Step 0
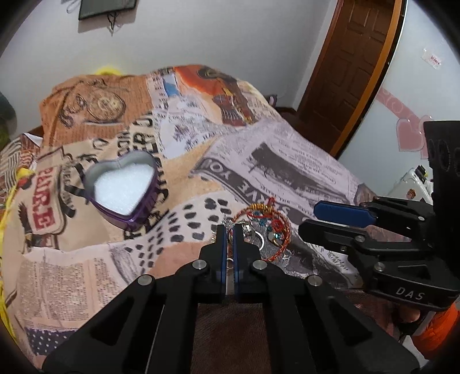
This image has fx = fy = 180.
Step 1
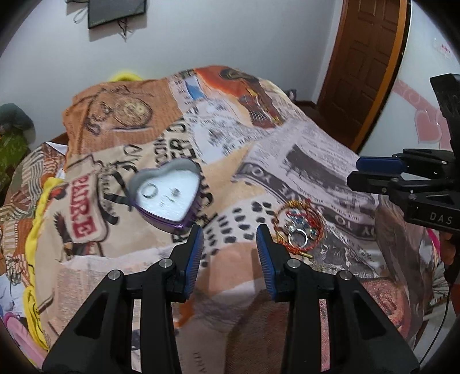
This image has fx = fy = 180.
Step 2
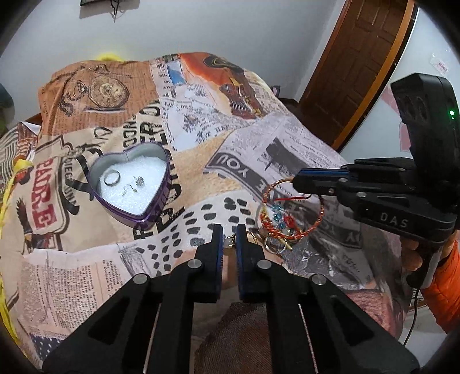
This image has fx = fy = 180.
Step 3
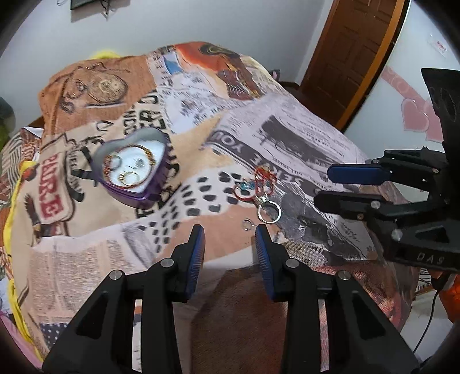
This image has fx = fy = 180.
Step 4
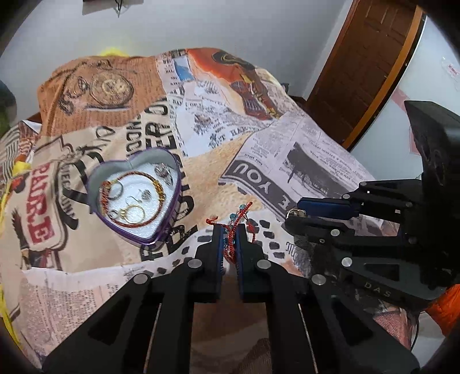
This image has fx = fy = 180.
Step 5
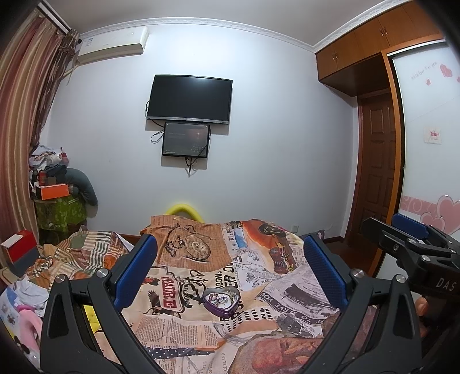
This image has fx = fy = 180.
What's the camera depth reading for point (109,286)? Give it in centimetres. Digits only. 6.4
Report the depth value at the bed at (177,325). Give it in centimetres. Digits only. 30.1
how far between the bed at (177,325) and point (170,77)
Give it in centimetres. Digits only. 169.9
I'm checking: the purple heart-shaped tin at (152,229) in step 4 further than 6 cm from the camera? yes
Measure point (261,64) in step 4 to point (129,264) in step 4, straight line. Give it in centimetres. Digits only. 173.7
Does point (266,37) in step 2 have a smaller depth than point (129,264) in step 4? no
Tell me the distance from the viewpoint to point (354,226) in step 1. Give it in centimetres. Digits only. 17.3
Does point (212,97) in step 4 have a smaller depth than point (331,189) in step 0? no
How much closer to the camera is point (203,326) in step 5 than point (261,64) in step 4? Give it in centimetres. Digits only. 102.2
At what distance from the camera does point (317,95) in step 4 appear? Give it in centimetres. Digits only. 169.9
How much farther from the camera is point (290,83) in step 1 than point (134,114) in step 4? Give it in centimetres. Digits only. 126.7
